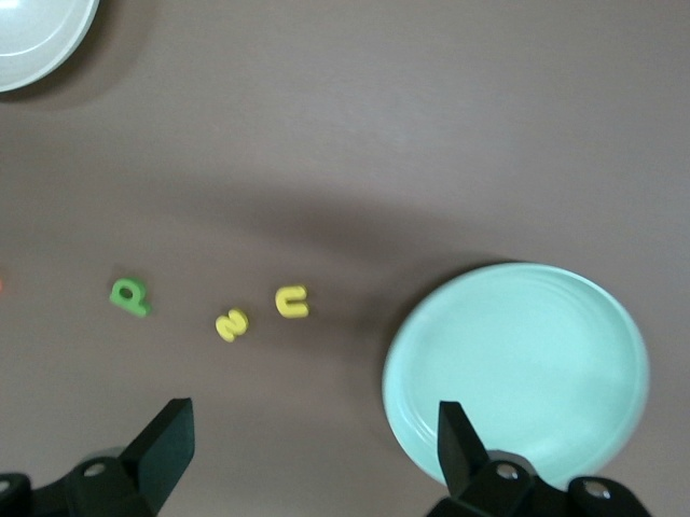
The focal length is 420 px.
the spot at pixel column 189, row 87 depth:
0.305 meters
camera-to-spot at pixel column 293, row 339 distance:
0.346 meters
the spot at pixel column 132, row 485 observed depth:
0.104 meters
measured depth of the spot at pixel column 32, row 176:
0.325 meters
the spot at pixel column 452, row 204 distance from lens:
0.315 meters
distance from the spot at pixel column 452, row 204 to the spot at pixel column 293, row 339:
0.167 meters
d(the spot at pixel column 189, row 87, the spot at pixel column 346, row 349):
0.235 meters
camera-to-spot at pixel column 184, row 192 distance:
0.323 meters
